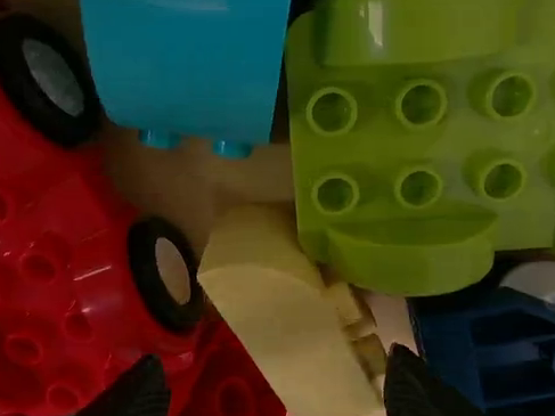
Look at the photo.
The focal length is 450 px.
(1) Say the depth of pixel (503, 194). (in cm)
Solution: 8.8 centimetres.
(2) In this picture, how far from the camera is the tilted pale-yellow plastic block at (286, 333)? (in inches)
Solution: 3.5 inches.
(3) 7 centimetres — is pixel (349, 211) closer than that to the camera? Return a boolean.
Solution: False
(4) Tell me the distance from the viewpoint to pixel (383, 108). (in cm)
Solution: 8.3 centimetres.
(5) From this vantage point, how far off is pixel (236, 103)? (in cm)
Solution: 7.9 centimetres.
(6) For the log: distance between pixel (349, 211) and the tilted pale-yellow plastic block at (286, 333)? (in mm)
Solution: 27 millimetres.
